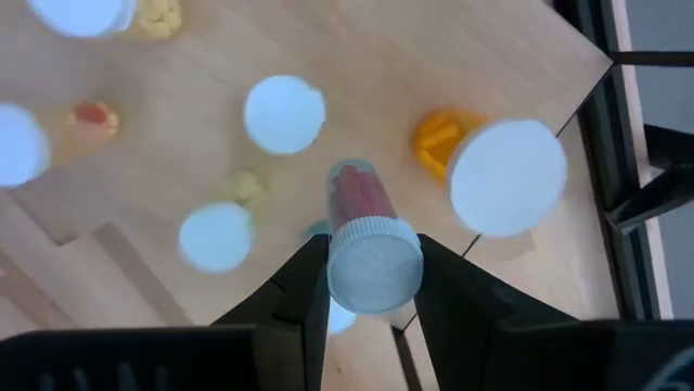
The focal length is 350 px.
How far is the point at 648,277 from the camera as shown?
26.8cm

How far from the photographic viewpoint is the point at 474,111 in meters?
0.185

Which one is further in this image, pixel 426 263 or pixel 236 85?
pixel 236 85

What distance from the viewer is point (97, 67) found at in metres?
0.164

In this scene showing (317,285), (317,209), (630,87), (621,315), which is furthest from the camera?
(621,315)

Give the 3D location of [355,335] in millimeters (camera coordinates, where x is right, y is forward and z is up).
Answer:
(9, 282, -114)

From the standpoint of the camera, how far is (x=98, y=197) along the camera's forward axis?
0.754ft

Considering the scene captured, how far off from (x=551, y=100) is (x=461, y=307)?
0.161 meters

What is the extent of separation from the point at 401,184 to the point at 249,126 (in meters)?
0.103

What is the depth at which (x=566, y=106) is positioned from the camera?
0.188m

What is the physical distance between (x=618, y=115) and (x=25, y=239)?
15.72 inches

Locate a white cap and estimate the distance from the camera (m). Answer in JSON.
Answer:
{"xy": [22, 146], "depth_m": 0.115}

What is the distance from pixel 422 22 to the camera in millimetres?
169

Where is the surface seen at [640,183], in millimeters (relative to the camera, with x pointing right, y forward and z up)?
(203, 238, 7)

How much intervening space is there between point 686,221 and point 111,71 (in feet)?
1.312

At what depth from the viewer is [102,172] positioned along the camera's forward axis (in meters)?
0.180

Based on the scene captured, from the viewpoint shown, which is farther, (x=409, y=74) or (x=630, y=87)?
(x=630, y=87)

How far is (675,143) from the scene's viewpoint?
24.0 centimetres

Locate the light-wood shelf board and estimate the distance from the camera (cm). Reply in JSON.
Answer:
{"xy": [358, 65], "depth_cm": 17.3}
